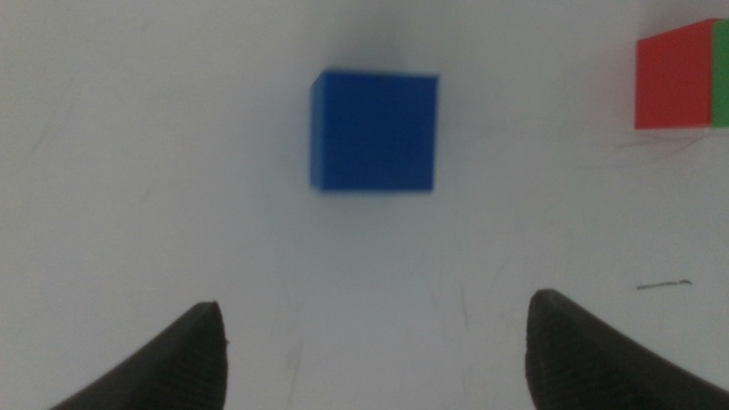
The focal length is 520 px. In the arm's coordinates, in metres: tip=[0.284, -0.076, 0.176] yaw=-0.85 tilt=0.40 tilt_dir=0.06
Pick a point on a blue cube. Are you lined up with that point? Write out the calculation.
Blue cube: at (373, 107)
Spot straight below the gripper: (298, 252)
Error right in the image ~ 0.030 m
Error up in the image ~ 0.069 m
Image right, in the arm's axes = (cos(yaw), sin(yaw)) = (cos(-0.85), sin(-0.85)) = (0.660, -0.751)
Image up, in the arm's axes = (-sin(yaw), cos(yaw)) = (0.751, 0.660)
Move = error right * image right + error up * image up = 0.030 * (0.660, -0.751) + 0.069 * (0.751, 0.660) = (0.072, 0.023) m
New position = tip + move = (0.284, -0.076) + (0.072, 0.023) = (0.356, -0.053) m
Distance to move = sqrt(0.072**2 + 0.023**2) = 0.076 m
Lined up (within 0.02 m)? 0.076 >= 0.02, so no
